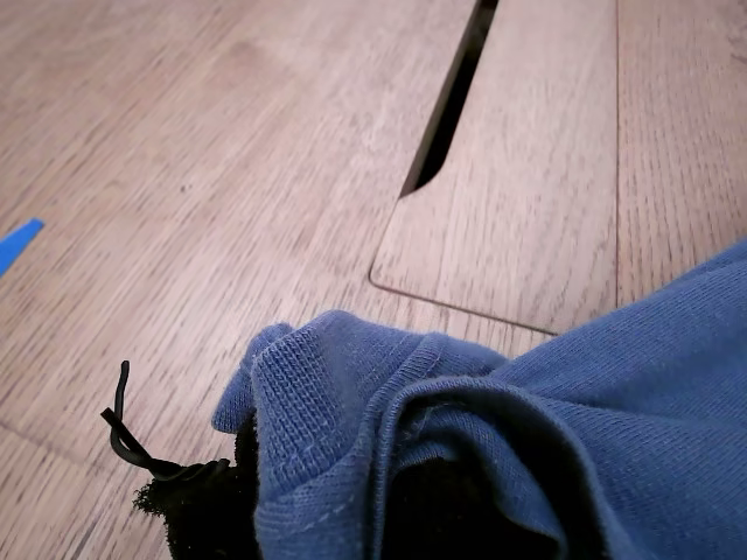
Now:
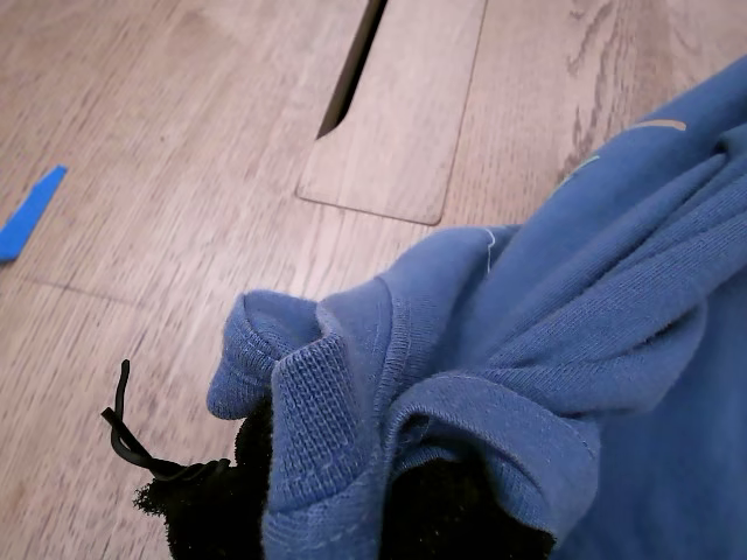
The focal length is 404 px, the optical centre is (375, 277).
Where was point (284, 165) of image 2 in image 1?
[352, 233]
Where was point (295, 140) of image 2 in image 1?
[369, 198]
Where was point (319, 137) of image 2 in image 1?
[403, 195]
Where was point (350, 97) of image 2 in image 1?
[446, 144]
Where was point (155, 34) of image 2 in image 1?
[195, 64]
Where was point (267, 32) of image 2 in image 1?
[335, 65]
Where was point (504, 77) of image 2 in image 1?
[668, 126]
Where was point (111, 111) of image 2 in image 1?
[121, 151]
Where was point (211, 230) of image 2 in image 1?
[234, 330]
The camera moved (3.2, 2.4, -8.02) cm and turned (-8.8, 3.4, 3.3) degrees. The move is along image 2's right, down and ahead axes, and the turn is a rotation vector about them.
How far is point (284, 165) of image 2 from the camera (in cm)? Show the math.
Match in image 1: (352, 233)
Lens distortion: small
Corrected for the turn = (352, 233) rotated by (8.8, -3.4, -3.3) degrees = (322, 170)
Shift in x = 322 - 284 = 38 px
Pixels from centre = 322 - 375 = -53 px
Depth = (focal length * move right - pixels from centre * move ahead) / shift = (404 * 3.2 - (-53) * (-8.02)) / 38 = (1292.8 - 425.06) / 38 = 867.74 / 38 = 22.8 cm
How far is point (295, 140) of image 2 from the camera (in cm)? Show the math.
Match in image 1: (369, 198)
Lens distortion: small
Corrected for the turn = (369, 198) rotated by (8.8, -3.4, -3.3) degrees = (338, 132)
Shift in x = 338 - 295 = 43 px
Pixels from centre = 338 - 375 = -37 px
Depth = (focal length * move right - pixels from centre * move ahead) / shift = (404 * 3.2 - (-37) * (-8.02)) / 43 = (1292.8 - 296.74) / 43 = 996.06 / 43 = 23.2 cm
